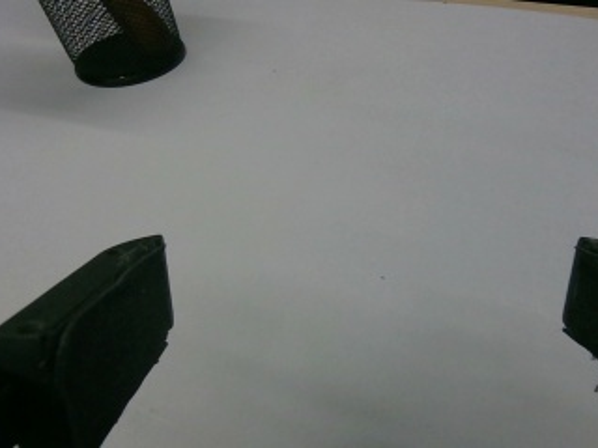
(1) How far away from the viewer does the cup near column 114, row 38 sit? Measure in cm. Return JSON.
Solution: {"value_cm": 28.1}
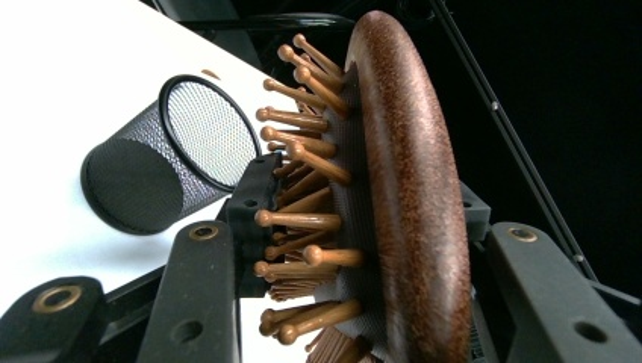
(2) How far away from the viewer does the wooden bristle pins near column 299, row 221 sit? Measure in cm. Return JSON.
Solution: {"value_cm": 8.1}
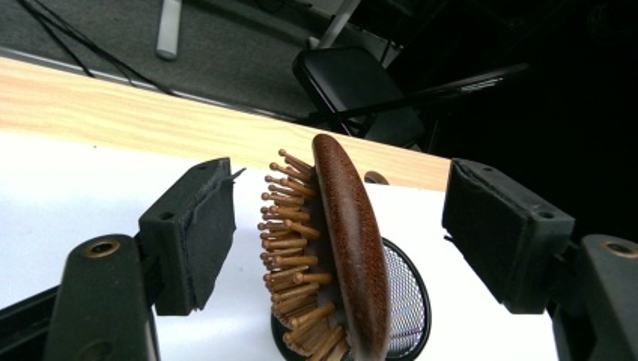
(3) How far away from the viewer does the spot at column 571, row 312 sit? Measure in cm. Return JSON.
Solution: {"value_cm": 6.8}
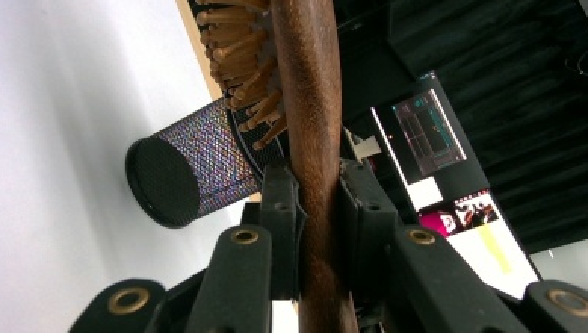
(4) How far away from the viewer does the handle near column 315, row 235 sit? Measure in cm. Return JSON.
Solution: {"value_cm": 8.5}
